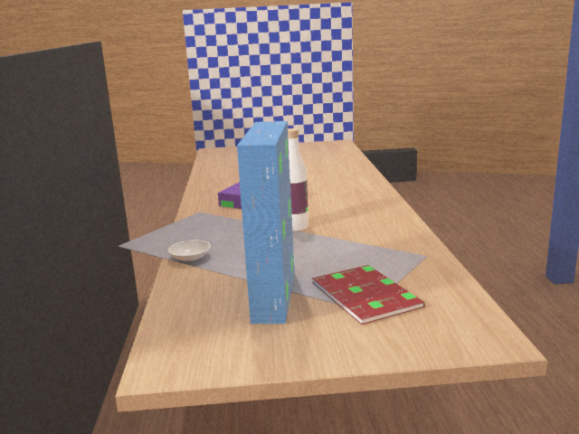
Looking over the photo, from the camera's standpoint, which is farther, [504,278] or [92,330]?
[504,278]

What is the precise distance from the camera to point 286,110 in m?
2.270

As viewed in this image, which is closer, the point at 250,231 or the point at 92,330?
the point at 250,231

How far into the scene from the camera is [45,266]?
1445 millimetres

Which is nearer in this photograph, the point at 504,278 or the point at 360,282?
the point at 360,282

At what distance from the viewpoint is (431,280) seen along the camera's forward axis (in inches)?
42.61

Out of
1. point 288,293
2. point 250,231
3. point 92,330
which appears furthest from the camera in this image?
point 92,330

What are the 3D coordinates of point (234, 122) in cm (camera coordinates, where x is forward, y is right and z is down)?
(227.0, -21.2, -36.6)

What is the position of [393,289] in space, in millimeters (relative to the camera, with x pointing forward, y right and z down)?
(1030, 182, 128)

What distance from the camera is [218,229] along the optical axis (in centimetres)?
139.8

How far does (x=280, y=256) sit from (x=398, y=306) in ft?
0.724

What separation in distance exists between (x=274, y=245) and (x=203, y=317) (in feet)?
0.632

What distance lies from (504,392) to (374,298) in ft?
3.453

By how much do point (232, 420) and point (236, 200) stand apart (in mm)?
689

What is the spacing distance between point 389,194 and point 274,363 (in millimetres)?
853

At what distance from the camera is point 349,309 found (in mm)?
969

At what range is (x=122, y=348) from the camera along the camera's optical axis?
2167 mm

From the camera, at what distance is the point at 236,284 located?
110.6 centimetres

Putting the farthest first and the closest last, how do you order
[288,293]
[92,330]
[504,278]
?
[504,278] > [92,330] > [288,293]

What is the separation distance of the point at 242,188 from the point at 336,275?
308 mm

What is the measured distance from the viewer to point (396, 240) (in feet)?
4.208

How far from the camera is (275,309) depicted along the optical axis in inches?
37.20

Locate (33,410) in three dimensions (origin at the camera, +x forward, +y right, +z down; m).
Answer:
(1.307, -0.572, 0.433)
